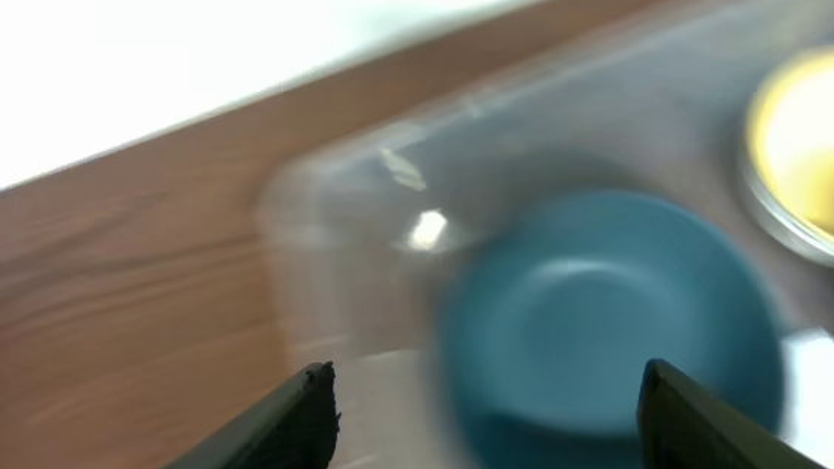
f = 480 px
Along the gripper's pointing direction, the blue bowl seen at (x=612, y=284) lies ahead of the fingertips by 21.2 cm.
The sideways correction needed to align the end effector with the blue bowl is 9.7 cm right.
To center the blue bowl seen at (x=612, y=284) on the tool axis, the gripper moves 9.7 cm right and 11.9 cm down.
